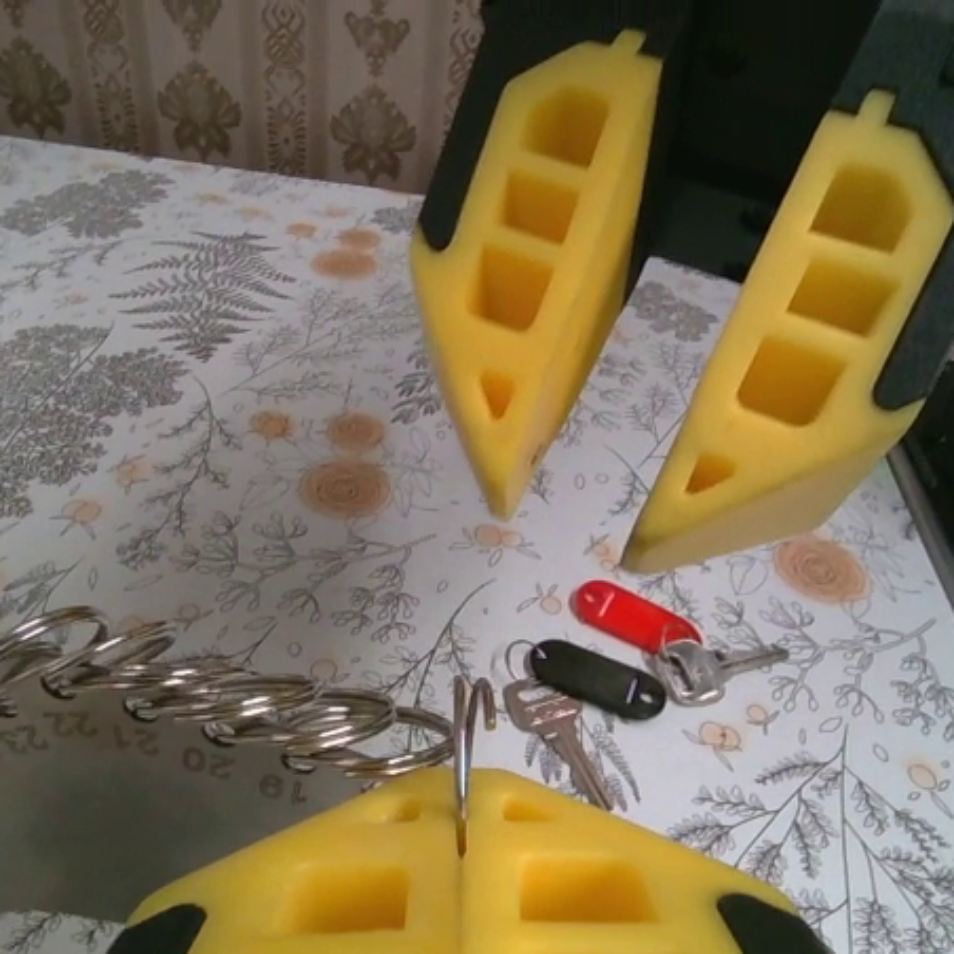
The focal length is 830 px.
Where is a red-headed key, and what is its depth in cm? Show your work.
Pixel: (613, 611)
Endpoints: (576, 593), (680, 640)
Span in the image = √((680 - 576)² + (640 - 593)²) = 114 px
Actual span ≈ 4.2 cm
Depth = focal length · actual span / span in the image = 830 · 4.2 / 114 = 30.6 cm
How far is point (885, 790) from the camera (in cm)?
26.5
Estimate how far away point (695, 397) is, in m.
0.106
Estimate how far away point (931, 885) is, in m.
0.242
